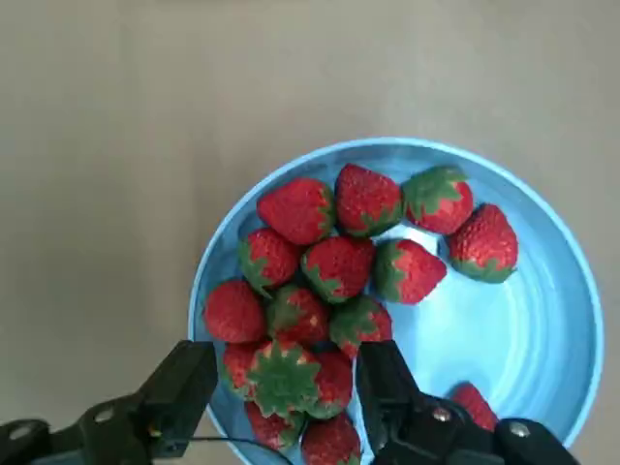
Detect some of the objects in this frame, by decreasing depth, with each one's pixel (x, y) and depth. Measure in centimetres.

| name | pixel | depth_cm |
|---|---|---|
| red strawberry | [467, 395] | 19.4 |
| blue plate | [532, 343] | 19.2 |
| red strawberry | [335, 441] | 19.0 |
| red strawberry | [237, 358] | 18.7 |
| red strawberry | [275, 432] | 18.7 |
| red strawberry | [232, 313] | 18.2 |
| red strawberry | [334, 380] | 18.2 |
| red strawberry | [295, 314] | 17.9 |
| red strawberry | [267, 261] | 17.8 |
| red strawberry | [361, 319] | 17.5 |
| red strawberry | [338, 267] | 17.4 |
| red strawberry | [301, 210] | 17.2 |
| red strawberry | [404, 271] | 16.9 |
| red strawberry | [369, 203] | 16.6 |
| red strawberry | [484, 249] | 16.5 |
| red strawberry | [282, 374] | 16.4 |
| red strawberry | [439, 200] | 16.2 |

